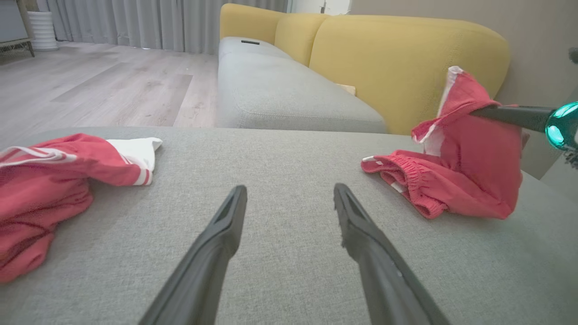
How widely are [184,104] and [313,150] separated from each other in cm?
141.4

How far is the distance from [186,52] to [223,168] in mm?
3661

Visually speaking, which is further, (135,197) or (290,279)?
(135,197)

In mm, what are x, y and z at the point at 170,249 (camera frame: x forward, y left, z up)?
(192, 105, -69)

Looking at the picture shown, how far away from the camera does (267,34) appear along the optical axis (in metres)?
2.53

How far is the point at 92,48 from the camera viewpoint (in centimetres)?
249.9

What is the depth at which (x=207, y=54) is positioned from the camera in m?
3.26

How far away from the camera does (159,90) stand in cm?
163.7

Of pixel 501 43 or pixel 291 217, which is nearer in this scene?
pixel 291 217

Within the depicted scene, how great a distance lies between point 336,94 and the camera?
85.9 cm

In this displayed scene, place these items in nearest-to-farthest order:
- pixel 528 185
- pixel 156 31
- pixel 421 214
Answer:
pixel 421 214 → pixel 528 185 → pixel 156 31

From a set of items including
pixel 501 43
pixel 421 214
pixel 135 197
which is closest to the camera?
pixel 135 197

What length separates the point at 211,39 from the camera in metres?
3.20

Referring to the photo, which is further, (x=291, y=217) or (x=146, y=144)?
(x=146, y=144)

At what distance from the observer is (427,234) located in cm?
25.7

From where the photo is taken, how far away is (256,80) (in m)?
0.83

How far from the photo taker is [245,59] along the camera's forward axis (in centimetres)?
115.4

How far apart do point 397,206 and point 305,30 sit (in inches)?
69.35

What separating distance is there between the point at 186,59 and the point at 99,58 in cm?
89.9

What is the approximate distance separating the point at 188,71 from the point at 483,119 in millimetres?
2576

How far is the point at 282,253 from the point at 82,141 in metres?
0.24

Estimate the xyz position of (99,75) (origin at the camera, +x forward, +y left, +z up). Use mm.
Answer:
(1738, 1562, 800)

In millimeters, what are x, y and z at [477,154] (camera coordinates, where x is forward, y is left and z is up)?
(275, -241, 23)
